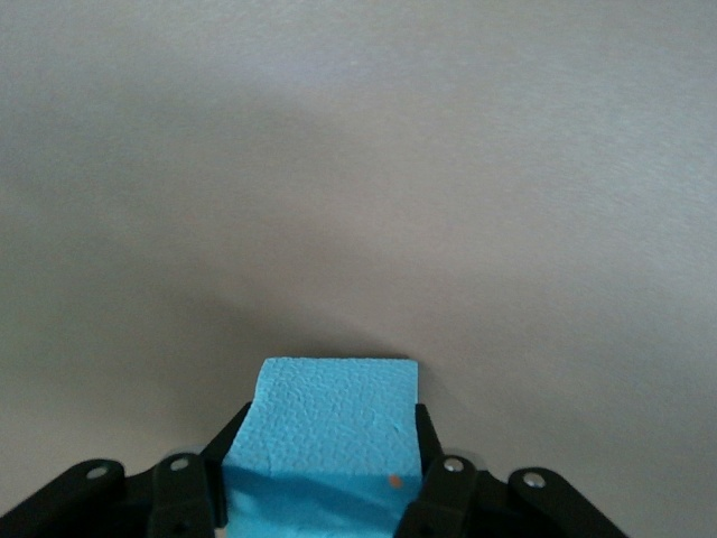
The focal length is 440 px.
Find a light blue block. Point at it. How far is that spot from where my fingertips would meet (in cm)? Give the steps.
Where the fingertips would meet: at (334, 438), depth ≈ 16.4 cm
Light blue block: at (325, 436), depth ≈ 12.2 cm
Forward = object depth - fingertip depth = 12.2 - 16.4 = -4.2 cm
Right of the fingertips ≈ 0.0 cm
Down from the fingertips ≈ -1.6 cm
Total distance = √(forward² + right² + down²) = √((-4.2)² + 0.0² + (-1.6)²) = 4.5 cm
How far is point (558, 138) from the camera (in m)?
0.140
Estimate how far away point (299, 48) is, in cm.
14.0
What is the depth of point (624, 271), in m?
0.150
